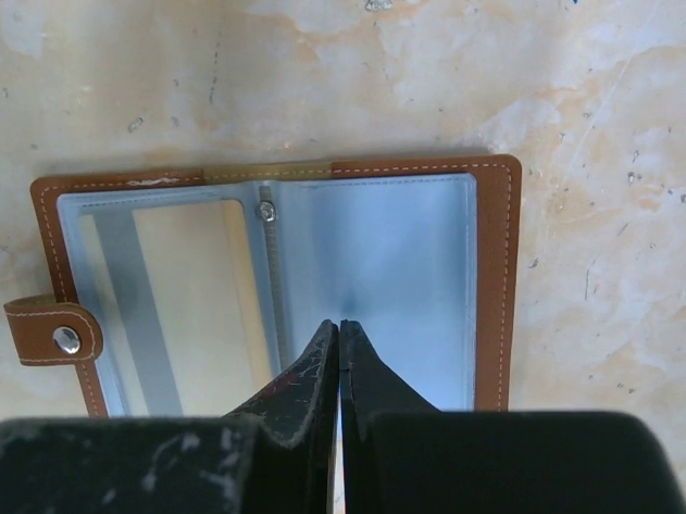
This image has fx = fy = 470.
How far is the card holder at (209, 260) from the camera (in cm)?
16.5
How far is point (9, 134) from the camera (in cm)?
15.2
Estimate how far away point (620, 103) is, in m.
0.15
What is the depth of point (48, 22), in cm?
14.3
